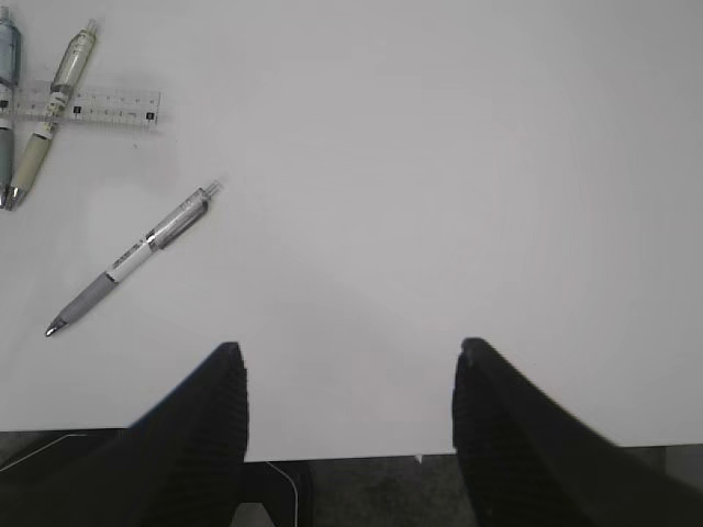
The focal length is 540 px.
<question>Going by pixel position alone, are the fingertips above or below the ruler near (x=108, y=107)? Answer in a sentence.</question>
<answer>In the picture, the fingertips are below the ruler near (x=108, y=107).</answer>
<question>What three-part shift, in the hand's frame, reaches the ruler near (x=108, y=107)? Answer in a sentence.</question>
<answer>Move the gripper 6.6 inches to the left, 0.0 inches up and 11.8 inches forward.</answer>
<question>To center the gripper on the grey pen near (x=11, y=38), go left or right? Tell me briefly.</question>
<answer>Left for the grey pen near (x=11, y=38).</answer>
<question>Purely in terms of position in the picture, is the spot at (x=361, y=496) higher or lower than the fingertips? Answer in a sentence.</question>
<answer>The spot at (x=361, y=496) is lower in the picture.</answer>
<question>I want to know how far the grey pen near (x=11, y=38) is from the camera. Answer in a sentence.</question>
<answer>I'd say 15.2 inches.</answer>
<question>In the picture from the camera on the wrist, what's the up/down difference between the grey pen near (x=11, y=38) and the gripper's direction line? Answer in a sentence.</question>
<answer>Shift 1.8 inches up to line up.</answer>
